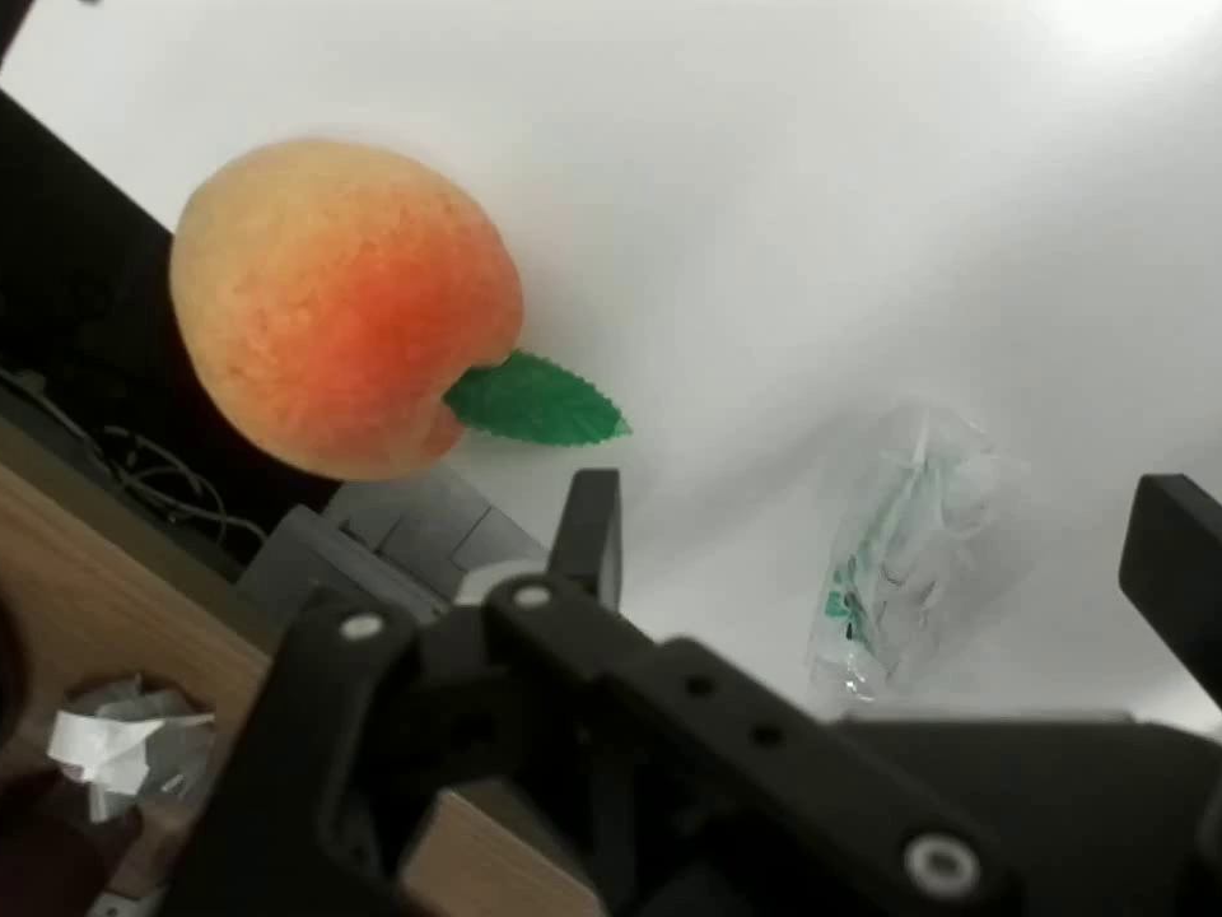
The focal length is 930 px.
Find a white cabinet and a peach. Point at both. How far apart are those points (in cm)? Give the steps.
White cabinet: at (746, 217), depth ≈ 24.8 cm
Peach: at (345, 306), depth ≈ 22.0 cm
Gap across the image ≈ 10.0 cm
Depth gap = 24.8 - 22.0 = 2.8 cm
Total distance = √(gap across the image² + depth gap²) = √(10.0² + 2.8²) = 10.4 cm
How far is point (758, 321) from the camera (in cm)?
25.8
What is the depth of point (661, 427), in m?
0.273
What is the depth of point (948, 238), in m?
0.243
